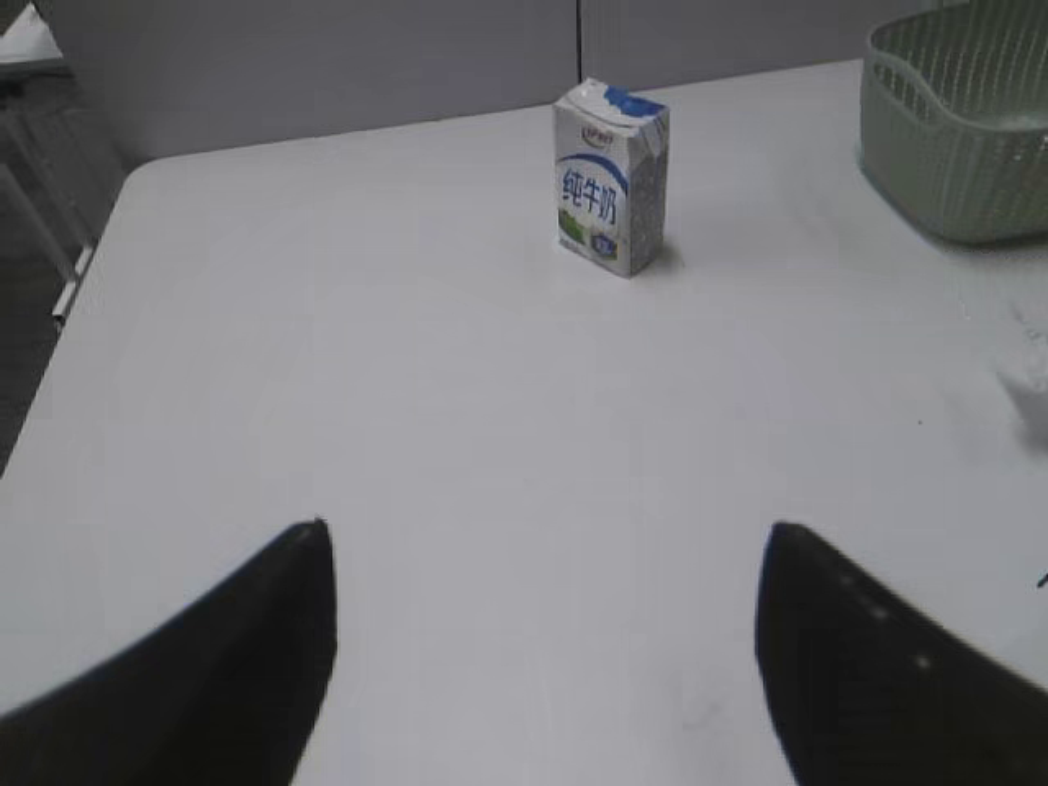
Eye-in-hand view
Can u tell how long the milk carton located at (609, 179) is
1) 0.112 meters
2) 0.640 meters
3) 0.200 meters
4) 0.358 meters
1

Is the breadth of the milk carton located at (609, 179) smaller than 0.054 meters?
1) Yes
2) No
2

